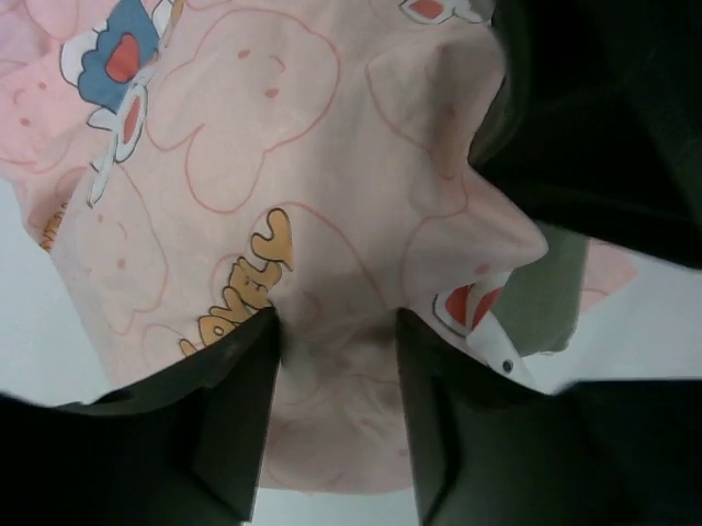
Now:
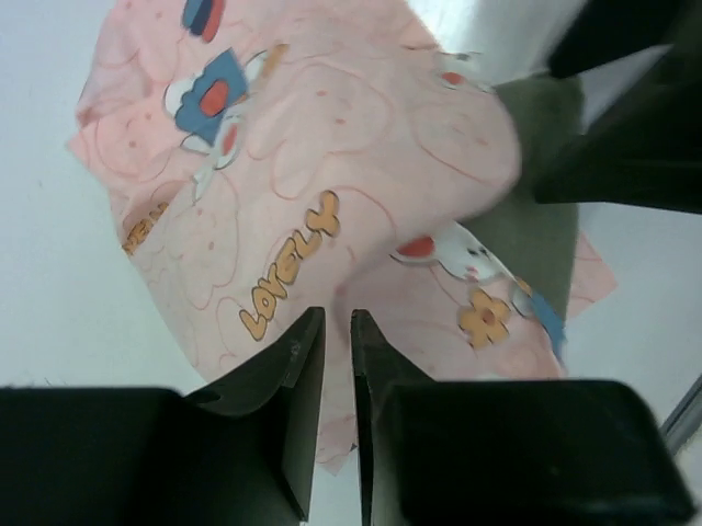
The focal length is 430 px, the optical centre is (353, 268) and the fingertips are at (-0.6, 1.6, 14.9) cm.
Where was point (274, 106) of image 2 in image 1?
[183, 75]
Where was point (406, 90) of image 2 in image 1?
[360, 30]
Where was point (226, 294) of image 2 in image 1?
[153, 321]
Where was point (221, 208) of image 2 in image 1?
[126, 217]
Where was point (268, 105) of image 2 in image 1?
[174, 73]
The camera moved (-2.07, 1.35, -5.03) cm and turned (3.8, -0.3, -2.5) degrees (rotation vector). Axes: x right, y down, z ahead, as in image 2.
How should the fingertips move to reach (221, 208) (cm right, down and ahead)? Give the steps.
In image 1: (126, 217)
Lens distortion: small
Corrected for the turn = (126, 217) rotated by (-3.8, 0.3, 2.5) degrees = (132, 236)
Parallax in x = 132 - 221 = -89 px
Pixels from centre = 132 - 353 = -221 px
Depth = (focal length * move right - pixels from centre * move ahead) / parallax = (430 * (-2.07) - (-221) * (-5.03)) / (-89) = (-890.1 - 1111.63) / (-89) = -2001.73 / (-89) = 22.5 cm
Right of the camera = (x - centre x) * depth / focal length = (221 - 353) * 22.5 / 430 = -6.9 cm
Down from the camera = (y - centre y) * depth / focal length = (208 - 268) * 22.5 / 430 = -3.1 cm
From the fingertips = (right, down, depth) - fingertips = (-6.9, -3.1, 22.5) - (-0.6, 1.6, 14.9) = (-6.3, -4.7, 7.6) cm
Is that point where the fingertips would close? no
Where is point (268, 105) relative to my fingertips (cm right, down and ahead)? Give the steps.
In image 1: (174, 73)
Lens distortion: small
Corrected for the turn = (174, 73) rotated by (-3.8, 0.3, 2.5) degrees = (189, 100)
Parallax in x = 189 - 268 = -79 px
Pixels from centre = 189 - 353 = -164 px
Depth = (focal length * move right - pixels from centre * move ahead) / parallax = (430 * (-2.07) - (-164) * (-5.03)) / (-79) = (-890.1 - 824.92) / (-79) = -1715.02 / (-79) = 21.7 cm
Right of the camera = (x - centre x) * depth / focal length = (268 - 353) * 21.7 / 430 = -4.3 cm
Down from the camera = (y - centre y) * depth / focal length = (105 - 268) * 21.7 / 430 = -8.2 cm
From the fingertips = (right, down, depth) - fingertips = (-4.3, -8.2, 21.7) - (-0.6, 1.6, 14.9) = (-3.7, -9.8, 6.8) cm
Is that point where the fingertips would close? no
